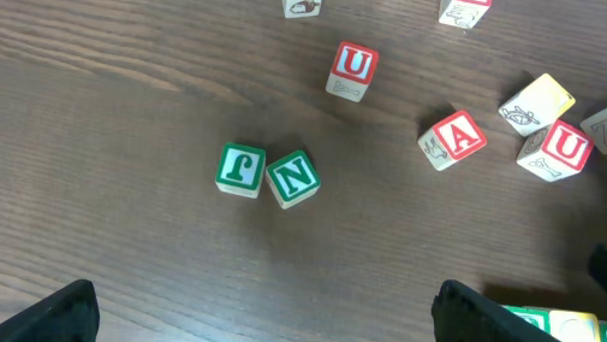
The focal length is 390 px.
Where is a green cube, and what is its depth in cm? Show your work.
Position in the image: (290, 172)
Edge pixels: (271, 190), (314, 168)
Size in the image = sqrt((314 - 271)**2 + (190 - 168)**2) = 48 px
Physical size ~ 3.3 cm
Depth = focal length * physical size / size in the image = 390 * 3.3 / 48 = 26.8 cm
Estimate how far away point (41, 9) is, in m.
0.344
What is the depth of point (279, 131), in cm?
31.1
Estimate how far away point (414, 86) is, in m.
0.320
